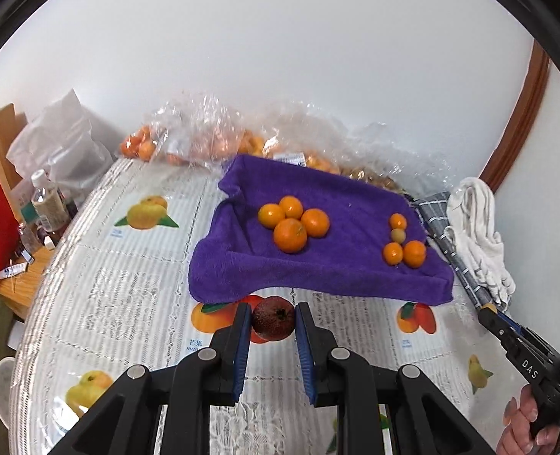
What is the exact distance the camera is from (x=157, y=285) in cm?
21.4

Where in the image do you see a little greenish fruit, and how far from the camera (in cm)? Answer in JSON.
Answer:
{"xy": [398, 235], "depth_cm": 35.1}

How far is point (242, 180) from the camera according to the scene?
0.33m

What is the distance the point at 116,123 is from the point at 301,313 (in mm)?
582

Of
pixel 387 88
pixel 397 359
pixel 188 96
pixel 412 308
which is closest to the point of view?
pixel 397 359

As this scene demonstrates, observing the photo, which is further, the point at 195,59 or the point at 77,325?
the point at 195,59

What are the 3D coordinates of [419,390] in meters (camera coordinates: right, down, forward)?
(0.045, 0.050, 0.051)

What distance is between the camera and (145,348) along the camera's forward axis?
6.49 inches

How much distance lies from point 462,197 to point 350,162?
0.29 metres

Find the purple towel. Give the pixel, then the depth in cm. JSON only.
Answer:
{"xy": [353, 221], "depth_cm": 36.8}

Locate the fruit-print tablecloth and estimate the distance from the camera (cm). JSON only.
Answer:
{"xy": [123, 290], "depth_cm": 19.6}

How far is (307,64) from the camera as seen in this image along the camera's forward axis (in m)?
0.38

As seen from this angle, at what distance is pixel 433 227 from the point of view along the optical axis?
41.3 cm

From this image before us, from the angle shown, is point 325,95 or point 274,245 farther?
point 325,95

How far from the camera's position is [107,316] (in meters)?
0.17

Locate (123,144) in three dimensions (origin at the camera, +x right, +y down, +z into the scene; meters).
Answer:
(-0.277, -0.157, 0.336)

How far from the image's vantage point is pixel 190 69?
36.8 cm

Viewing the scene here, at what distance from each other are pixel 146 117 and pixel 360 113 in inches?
16.85

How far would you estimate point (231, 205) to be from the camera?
269 mm

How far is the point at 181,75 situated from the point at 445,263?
595mm
